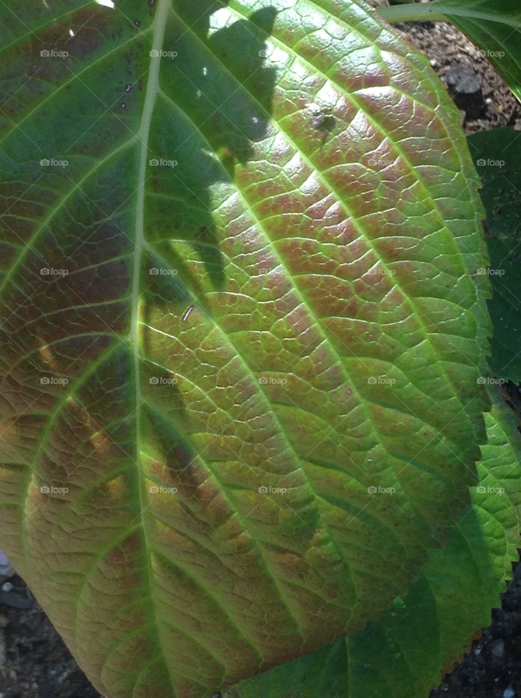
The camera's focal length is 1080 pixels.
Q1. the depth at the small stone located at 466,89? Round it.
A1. 38 centimeters

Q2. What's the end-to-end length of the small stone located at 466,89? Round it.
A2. 2 centimeters

